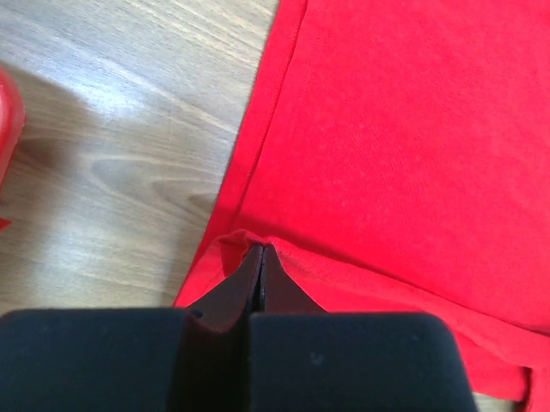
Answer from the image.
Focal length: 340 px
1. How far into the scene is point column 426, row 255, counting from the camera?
About 11.3 in from the camera.
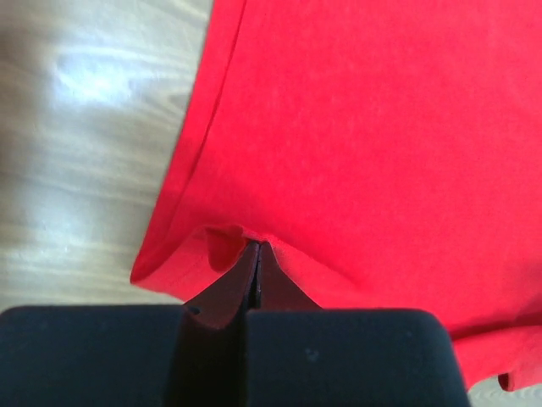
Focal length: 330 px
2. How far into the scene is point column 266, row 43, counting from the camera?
About 7.9 in from the camera.
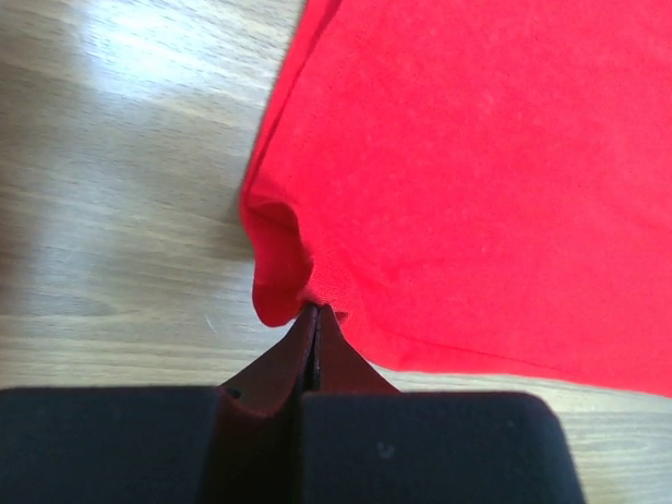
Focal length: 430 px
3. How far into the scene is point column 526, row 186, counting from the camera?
About 8.5 in from the camera.
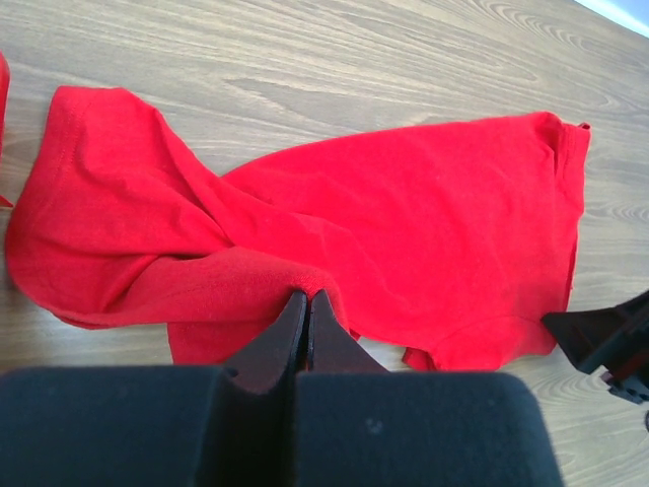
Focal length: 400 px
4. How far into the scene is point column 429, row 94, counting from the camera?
About 16.2 in from the camera.
